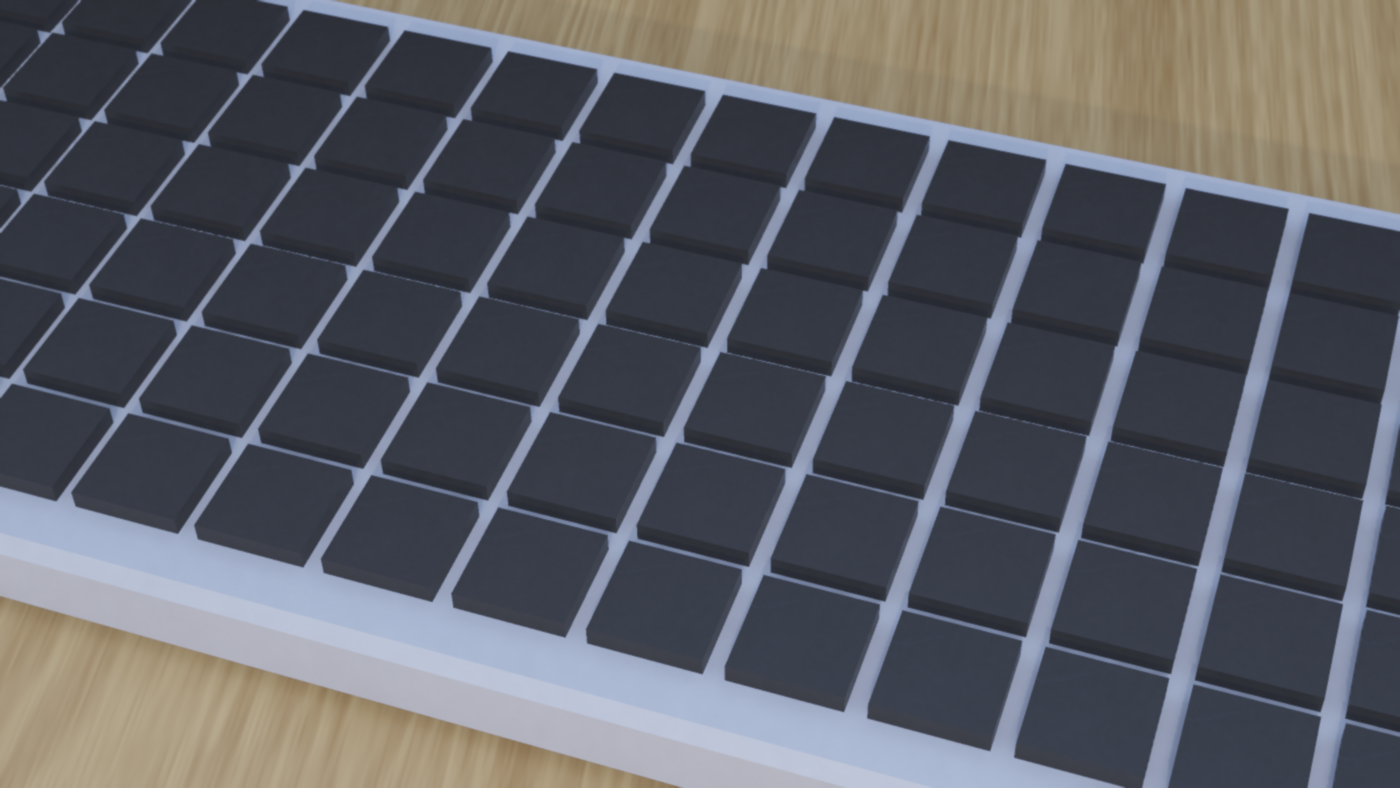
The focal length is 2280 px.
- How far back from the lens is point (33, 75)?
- about 15.0in
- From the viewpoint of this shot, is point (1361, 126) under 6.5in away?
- nope
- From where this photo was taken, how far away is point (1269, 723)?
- about 11.2in
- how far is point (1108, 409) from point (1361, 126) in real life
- about 3.9in
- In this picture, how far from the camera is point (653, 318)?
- about 13.3in
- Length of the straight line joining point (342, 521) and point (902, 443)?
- about 3.1in
